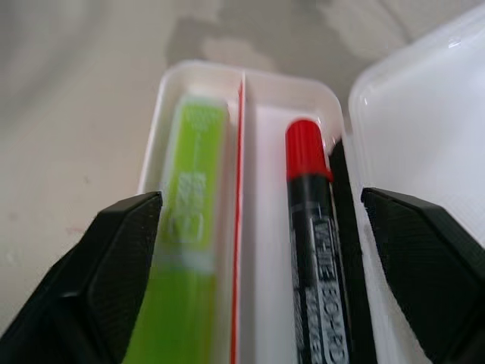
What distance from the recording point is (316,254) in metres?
0.107

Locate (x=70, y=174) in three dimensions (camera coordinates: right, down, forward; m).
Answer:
(-0.070, -0.003, 0.124)

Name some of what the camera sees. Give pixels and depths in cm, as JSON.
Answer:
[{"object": "highlighter", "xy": [188, 250], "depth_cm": 10.2}, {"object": "red marker", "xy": [311, 197], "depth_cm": 11.8}]

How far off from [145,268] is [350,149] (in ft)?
0.335

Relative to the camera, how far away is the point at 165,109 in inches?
5.40

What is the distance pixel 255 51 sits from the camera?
0.587ft

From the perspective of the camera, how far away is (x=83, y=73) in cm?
14.8

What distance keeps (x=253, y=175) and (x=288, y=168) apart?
0.055 feet

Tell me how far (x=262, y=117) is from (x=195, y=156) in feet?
0.165

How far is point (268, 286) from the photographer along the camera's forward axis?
0.118 m

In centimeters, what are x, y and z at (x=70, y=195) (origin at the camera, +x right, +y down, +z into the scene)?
(-6.8, 0.6, 12.0)

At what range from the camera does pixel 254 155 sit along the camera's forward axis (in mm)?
142

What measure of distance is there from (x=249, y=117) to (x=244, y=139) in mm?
14

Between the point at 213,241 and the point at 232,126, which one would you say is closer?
the point at 213,241

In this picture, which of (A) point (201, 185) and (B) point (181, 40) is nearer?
(A) point (201, 185)

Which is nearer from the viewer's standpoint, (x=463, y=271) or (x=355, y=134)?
(x=463, y=271)

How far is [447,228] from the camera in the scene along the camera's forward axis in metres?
0.068

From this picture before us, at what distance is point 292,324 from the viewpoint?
11.2 cm
